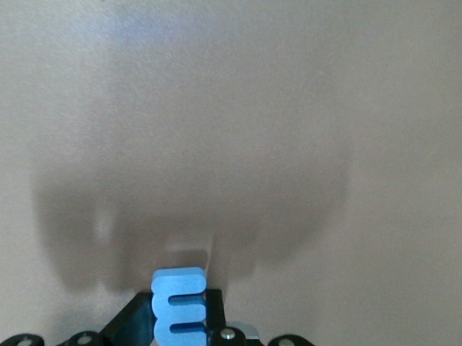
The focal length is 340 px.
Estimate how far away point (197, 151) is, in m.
0.150
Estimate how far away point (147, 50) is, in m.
0.140
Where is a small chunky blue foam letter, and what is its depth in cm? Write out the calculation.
Position in the image: (177, 288)
Opposite edges: (153, 310), (205, 307)
Size in the image = √((205 − 153)² + (310 − 307)²) = 52 px
True size ≈ 2.2 cm
Distance = focal length × true size ÷ size in the image = 340 × 2.2 ÷ 52 = 14.4 cm
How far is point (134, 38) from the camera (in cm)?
13.8
